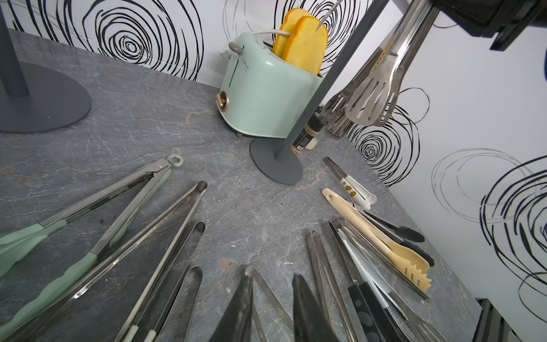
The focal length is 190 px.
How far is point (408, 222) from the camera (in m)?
0.590
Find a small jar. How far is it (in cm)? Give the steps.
Pixel: (316, 122)
Opposite edges: (295, 153), (320, 117)
Span in pixels = sqrt((320 - 295)^2 + (153 - 117)^2) = 44 px
True span ≈ 10.9 cm
Distance from the camera = focal length * true span / span in pixels = 190 * 10.9 / 44 = 47.1 cm
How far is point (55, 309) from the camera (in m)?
0.149
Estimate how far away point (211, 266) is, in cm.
24.1
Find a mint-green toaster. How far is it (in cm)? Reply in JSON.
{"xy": [268, 89], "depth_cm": 36.4}
